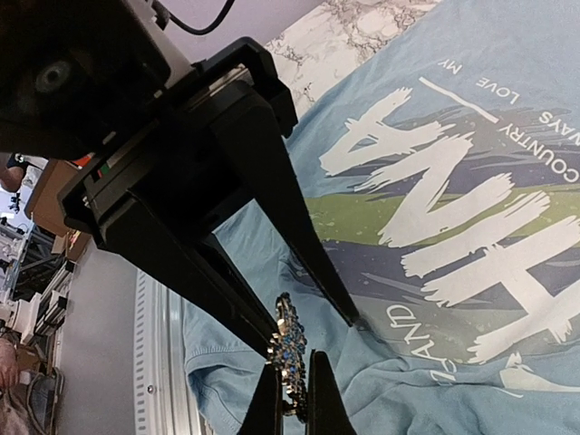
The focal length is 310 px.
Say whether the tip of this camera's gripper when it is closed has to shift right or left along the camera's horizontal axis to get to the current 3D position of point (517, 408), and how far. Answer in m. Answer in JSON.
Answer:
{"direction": "right", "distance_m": 0.124}

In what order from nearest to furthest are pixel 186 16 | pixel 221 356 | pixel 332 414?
pixel 332 414, pixel 221 356, pixel 186 16

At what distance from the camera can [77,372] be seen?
0.450 m

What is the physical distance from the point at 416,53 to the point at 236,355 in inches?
13.63

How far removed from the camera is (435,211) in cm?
20.8

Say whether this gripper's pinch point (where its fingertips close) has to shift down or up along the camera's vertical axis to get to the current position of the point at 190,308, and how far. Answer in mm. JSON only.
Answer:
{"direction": "down", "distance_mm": 46}

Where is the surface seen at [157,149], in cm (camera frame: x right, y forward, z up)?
(-4.2, 9.7, 2.2)

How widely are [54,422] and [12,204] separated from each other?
370.6 centimetres

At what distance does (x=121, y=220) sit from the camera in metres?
0.091

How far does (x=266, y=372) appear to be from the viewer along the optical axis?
83mm

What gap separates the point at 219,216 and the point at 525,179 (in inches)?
7.91

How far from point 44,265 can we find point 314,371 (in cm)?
361.2

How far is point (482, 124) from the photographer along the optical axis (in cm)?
21.0

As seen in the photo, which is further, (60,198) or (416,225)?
(416,225)

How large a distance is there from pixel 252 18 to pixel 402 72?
0.434 metres

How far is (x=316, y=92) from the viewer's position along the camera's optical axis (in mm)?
369

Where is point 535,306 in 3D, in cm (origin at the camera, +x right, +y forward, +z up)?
(14.6, 13.5, -5.3)

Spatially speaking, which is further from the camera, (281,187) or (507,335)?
(507,335)

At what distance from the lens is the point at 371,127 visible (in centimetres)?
28.3

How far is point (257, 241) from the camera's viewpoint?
30.4cm

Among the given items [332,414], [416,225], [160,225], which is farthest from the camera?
[416,225]

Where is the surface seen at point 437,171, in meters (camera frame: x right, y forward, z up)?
(0.118, 0.220, 0.033)

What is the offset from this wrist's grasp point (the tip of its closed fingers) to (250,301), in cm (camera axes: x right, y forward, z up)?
(-1.5, 3.1, 1.7)

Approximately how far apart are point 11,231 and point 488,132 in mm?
3654

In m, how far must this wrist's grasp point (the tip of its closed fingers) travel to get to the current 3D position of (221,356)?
0.180

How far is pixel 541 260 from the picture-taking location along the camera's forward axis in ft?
0.477

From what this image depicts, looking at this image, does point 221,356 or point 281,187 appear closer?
point 281,187
